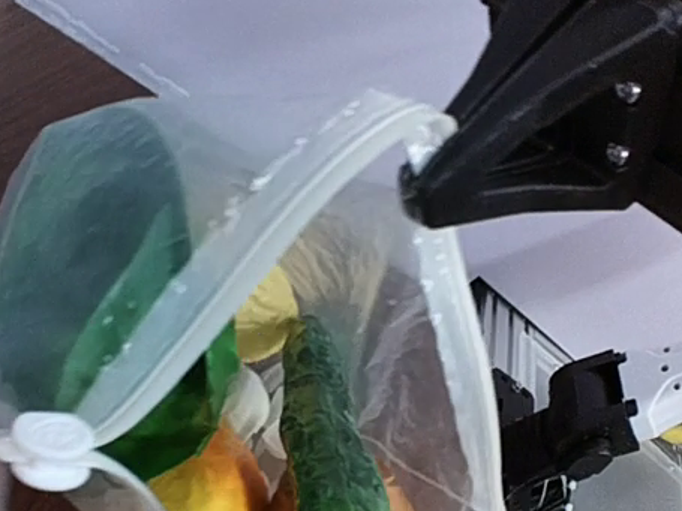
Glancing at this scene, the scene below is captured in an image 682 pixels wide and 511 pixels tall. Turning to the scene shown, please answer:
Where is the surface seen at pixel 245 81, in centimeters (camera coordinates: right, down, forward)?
(-10.0, -18.3, 50.3)

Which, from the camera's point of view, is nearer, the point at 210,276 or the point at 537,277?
the point at 210,276

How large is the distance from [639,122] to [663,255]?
18.78 inches

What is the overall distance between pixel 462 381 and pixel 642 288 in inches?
19.86

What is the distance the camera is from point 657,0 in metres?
0.10

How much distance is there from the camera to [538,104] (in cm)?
10.7

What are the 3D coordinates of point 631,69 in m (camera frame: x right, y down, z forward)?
(0.071, -0.047, 0.106)

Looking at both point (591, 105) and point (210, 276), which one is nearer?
point (210, 276)

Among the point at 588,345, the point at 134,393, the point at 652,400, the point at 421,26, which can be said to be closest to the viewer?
the point at 134,393

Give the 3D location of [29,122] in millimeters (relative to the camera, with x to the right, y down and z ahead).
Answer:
(-259, -116, 358)

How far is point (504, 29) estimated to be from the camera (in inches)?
4.70

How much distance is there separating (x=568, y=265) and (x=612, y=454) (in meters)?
0.26

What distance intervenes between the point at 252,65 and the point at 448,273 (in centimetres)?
42.7

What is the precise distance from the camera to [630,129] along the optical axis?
0.12 meters

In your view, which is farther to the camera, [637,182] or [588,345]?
[588,345]

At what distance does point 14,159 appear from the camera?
33.1 cm

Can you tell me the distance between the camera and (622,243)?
50.6 centimetres

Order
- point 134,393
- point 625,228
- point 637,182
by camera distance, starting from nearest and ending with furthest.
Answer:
point 134,393 < point 637,182 < point 625,228

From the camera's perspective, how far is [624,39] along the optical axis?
0.10m

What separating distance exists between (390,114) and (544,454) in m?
0.37

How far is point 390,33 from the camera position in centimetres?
44.0

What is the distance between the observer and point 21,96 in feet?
1.20

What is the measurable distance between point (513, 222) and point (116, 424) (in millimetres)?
505
